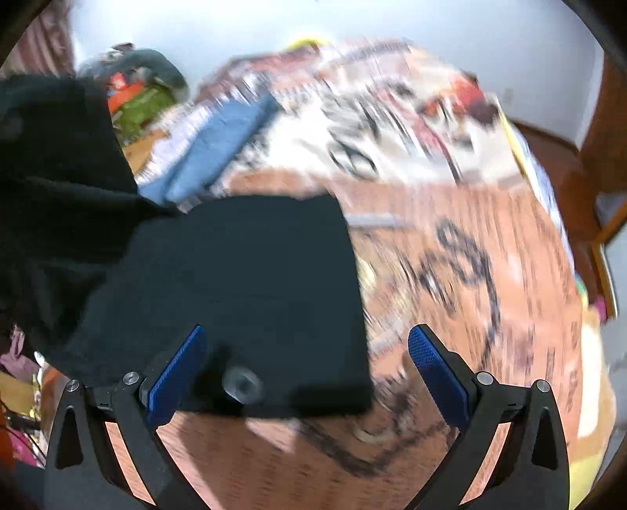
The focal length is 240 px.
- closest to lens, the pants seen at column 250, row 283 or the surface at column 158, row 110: the pants seen at column 250, row 283
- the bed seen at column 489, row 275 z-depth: 18 centimeters
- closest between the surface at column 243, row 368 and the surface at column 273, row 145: the surface at column 243, row 368
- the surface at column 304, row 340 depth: 14 centimeters
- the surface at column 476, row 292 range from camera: 18 centimeters
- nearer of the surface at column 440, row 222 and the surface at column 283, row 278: the surface at column 283, row 278
